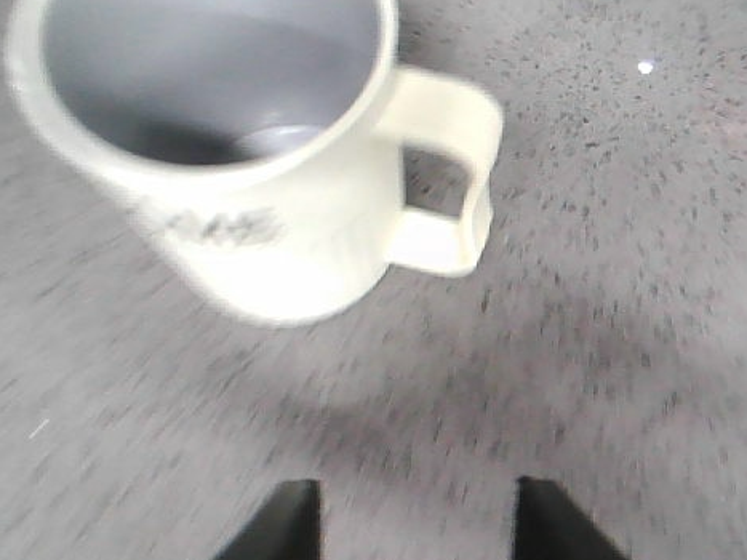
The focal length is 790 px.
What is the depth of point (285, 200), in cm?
17.8
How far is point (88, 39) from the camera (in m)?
0.193
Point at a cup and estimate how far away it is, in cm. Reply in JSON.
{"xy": [245, 114], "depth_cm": 25.8}
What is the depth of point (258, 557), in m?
0.090
